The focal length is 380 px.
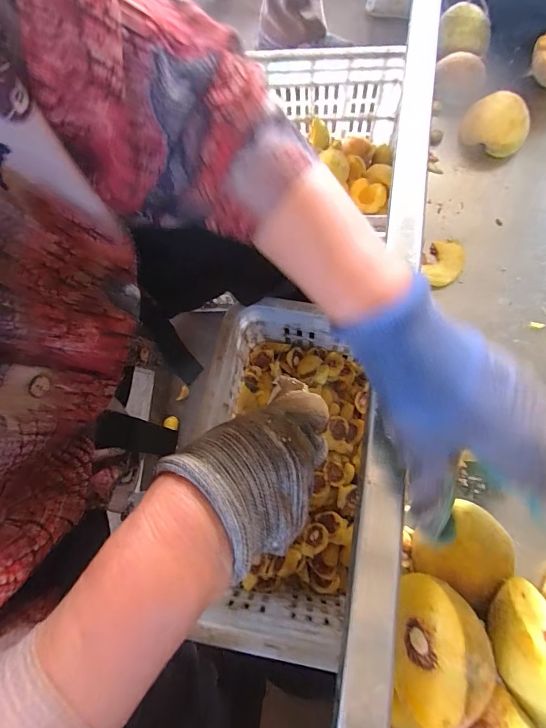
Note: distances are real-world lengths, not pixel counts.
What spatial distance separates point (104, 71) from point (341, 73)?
0.632 m

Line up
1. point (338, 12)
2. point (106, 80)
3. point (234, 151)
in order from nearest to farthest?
point (106, 80), point (234, 151), point (338, 12)

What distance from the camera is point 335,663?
363 millimetres

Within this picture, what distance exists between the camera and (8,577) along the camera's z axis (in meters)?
0.225

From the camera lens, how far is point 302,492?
0.231 metres

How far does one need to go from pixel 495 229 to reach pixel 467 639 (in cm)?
31.9

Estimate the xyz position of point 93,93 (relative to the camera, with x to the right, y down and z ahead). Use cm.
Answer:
(-7.5, -11.6, 15.9)

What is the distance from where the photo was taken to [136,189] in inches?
8.18

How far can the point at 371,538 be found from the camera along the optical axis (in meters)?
0.369

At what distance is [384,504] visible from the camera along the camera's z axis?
0.371 metres

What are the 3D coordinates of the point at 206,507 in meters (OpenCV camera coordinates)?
(-0.032, 0.071, 0.205)

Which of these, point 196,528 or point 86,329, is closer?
point 196,528

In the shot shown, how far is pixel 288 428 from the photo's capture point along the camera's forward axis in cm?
23.4

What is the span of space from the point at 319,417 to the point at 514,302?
210 millimetres

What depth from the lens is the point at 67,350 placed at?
9.40 inches

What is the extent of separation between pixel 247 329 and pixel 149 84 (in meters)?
0.357

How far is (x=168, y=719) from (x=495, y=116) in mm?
578

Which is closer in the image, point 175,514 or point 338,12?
point 175,514

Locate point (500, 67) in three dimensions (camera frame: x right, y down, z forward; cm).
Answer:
(26.3, -34.3, 39.8)

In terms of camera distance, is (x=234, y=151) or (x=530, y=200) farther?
(x=530, y=200)

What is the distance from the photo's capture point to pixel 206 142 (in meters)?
0.199

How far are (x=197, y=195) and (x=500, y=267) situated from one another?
0.272m

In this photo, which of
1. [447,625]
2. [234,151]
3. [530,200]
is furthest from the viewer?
[530,200]
